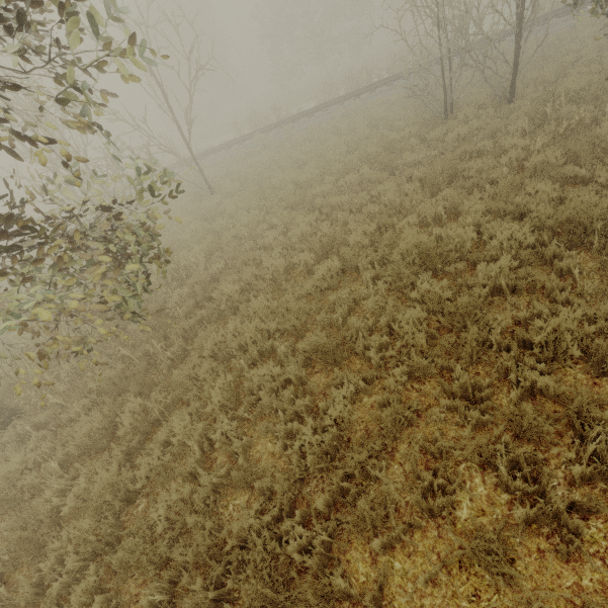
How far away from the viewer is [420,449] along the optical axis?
3701 millimetres

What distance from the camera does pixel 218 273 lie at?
28.1 ft

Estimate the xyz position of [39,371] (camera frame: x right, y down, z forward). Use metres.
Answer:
(-3.32, 0.85, 4.14)

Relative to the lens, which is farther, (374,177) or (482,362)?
(374,177)

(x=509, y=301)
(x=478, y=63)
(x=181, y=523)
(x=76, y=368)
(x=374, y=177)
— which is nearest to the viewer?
(x=181, y=523)

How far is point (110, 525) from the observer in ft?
13.6

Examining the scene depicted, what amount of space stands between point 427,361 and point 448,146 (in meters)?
7.73

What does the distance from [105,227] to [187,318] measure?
8.43 feet

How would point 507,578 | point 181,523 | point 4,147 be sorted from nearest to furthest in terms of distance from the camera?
1. point 507,578
2. point 4,147
3. point 181,523

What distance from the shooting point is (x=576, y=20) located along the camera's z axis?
15.0 meters

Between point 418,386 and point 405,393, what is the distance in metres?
0.19

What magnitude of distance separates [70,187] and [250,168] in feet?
25.6

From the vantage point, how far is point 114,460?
4.71 metres

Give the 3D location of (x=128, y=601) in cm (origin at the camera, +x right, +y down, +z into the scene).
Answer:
(-187, 318, 353)

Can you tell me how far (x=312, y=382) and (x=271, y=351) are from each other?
1115mm

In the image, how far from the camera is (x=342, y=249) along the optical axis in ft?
21.3

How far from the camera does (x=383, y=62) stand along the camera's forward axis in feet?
103

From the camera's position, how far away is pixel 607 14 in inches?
311

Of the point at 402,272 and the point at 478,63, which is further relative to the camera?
the point at 478,63

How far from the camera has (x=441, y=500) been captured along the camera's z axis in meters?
2.96

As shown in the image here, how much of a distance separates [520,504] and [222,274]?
7.66 meters

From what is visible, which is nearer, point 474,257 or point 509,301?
point 509,301

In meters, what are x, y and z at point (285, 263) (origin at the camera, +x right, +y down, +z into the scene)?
(-0.43, -0.98, 7.76)
